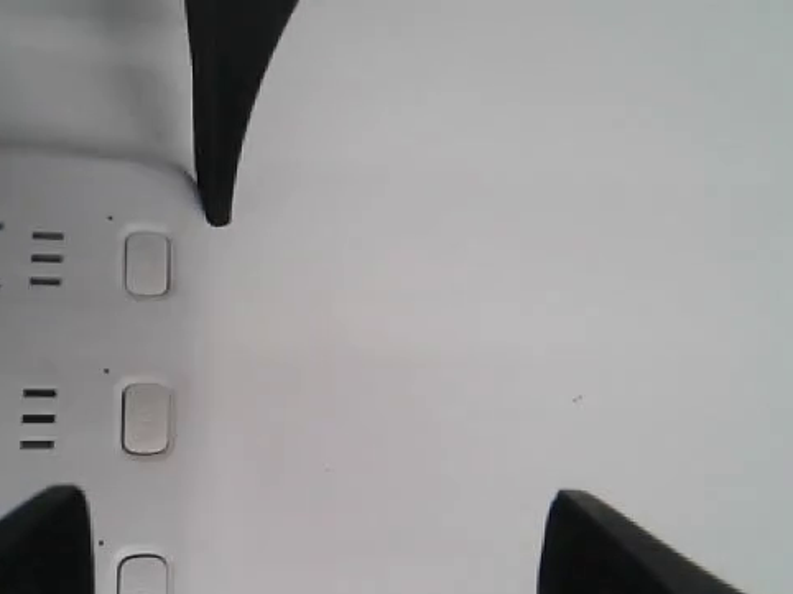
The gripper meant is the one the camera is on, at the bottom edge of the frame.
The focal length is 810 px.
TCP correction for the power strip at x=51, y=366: 6.5 centimeters to the left, 0.1 centimeters up
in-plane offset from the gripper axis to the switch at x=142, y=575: 4.1 centimeters to the left, 4.3 centimeters down
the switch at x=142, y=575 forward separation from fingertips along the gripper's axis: 6.6 centimeters
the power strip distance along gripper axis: 9.1 centimeters
